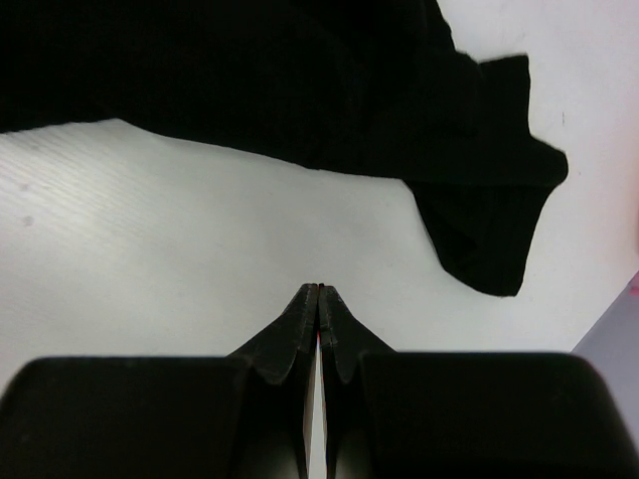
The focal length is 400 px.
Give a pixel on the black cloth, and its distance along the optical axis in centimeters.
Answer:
(300, 78), 17.8 centimeters

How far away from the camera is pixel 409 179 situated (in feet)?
0.701

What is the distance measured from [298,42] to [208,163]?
0.073 m

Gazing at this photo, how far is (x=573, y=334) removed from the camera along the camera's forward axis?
35.0cm

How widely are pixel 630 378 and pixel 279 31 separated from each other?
0.425m

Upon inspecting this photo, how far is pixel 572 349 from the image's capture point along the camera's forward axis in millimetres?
357

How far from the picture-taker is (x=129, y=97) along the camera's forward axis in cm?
17.5

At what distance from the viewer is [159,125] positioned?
0.603 feet

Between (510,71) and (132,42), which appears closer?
(132,42)

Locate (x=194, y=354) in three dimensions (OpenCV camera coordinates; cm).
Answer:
(-7.4, 6.9, 23.5)

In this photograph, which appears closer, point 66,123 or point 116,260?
point 66,123

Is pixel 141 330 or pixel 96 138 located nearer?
pixel 96 138

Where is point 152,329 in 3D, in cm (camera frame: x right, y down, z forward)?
(-9.4, 5.1, 22.1)

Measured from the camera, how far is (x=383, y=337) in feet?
0.915

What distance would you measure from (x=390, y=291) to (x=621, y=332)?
28.5 cm

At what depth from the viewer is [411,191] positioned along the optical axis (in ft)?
0.805

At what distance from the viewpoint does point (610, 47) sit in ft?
0.847

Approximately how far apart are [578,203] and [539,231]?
0.124 feet
